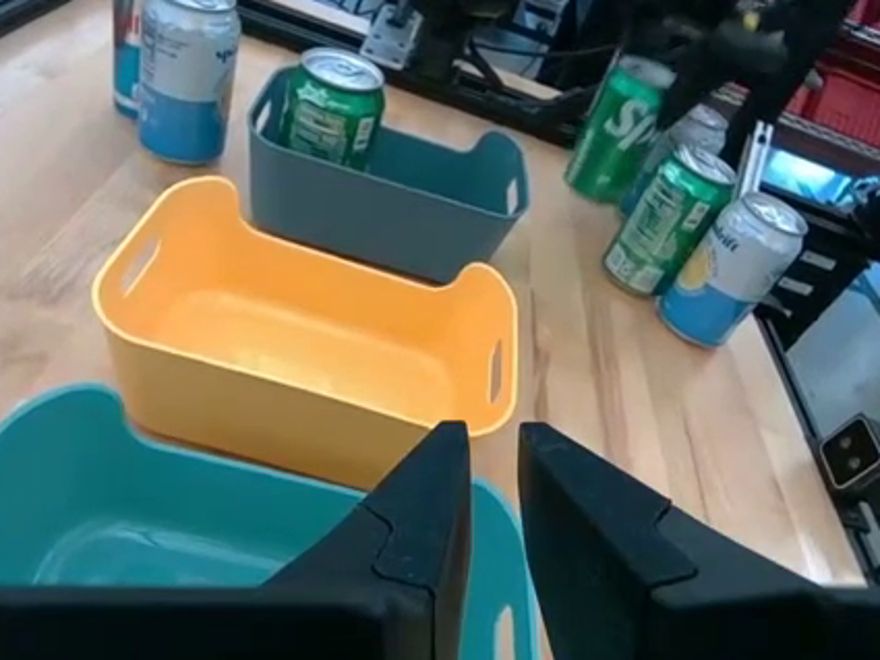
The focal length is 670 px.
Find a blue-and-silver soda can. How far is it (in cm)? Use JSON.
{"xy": [191, 19], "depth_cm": 44.9}
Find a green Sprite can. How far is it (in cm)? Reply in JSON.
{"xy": [618, 133], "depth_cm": 62.3}
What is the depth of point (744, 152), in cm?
77.5
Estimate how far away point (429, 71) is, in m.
0.75
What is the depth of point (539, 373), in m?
0.48
